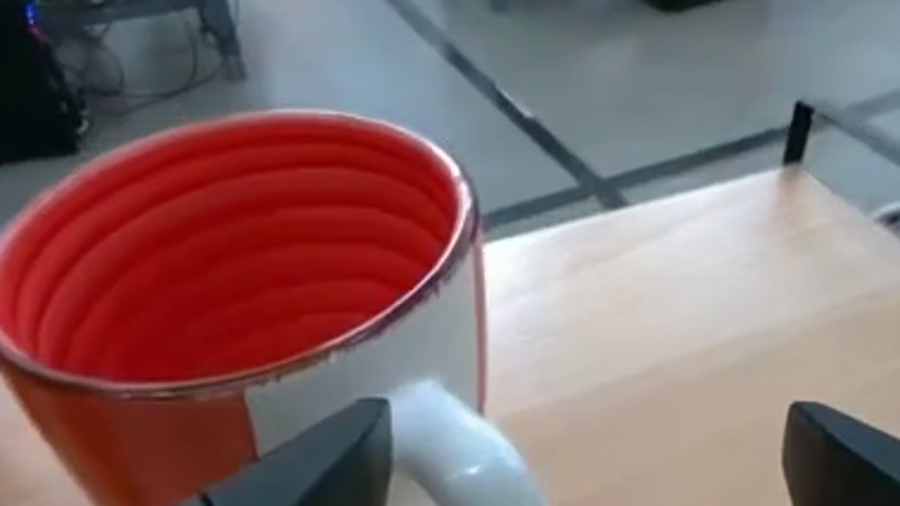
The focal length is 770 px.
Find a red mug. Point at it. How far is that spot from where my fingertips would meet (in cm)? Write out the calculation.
Where the fingertips would meet: at (603, 440), depth ~ 11.0 cm
Red mug: at (245, 324), depth ~ 18.7 cm
Ahead = object depth - fingertip depth = 18.7 - 11.0 = 7.7 cm
Right of the fingertips ~ -8.0 cm
Down from the fingertips ~ -1.5 cm
Distance = sqrt(ahead**2 + right**2 + down**2) = sqrt(7.7**2 + (-8.0)**2 + (-1.5)**2) = 11.2 cm
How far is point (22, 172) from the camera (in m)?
2.35
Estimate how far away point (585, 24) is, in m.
2.93
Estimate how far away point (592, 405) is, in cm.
24.8
